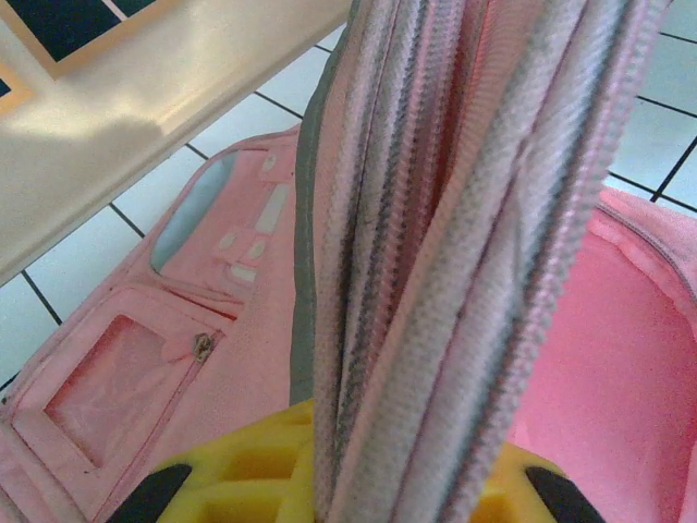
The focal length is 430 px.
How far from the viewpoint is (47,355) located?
33.7 cm

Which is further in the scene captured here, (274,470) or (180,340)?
(180,340)

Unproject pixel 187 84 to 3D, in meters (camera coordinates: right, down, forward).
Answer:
(-0.172, -0.194, 0.463)

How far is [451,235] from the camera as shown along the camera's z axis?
52 mm

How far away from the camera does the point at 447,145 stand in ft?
0.211

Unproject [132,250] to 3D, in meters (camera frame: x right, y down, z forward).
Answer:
(-0.195, -0.013, 0.390)

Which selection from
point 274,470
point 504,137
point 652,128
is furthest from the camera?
point 652,128

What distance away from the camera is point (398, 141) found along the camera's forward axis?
64mm

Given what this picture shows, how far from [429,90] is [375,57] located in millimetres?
10

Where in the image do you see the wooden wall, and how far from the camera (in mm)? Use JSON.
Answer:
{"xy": [163, 98], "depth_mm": 452}

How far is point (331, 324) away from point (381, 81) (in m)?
0.037

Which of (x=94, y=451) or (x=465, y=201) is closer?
(x=465, y=201)

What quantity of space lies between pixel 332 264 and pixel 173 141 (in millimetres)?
466

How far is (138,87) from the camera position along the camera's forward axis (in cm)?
42.9

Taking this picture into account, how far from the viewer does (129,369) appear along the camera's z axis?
1.007ft

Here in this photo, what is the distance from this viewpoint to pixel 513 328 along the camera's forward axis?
50 mm

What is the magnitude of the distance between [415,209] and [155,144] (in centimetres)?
47.6

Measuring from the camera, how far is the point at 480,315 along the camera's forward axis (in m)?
0.050
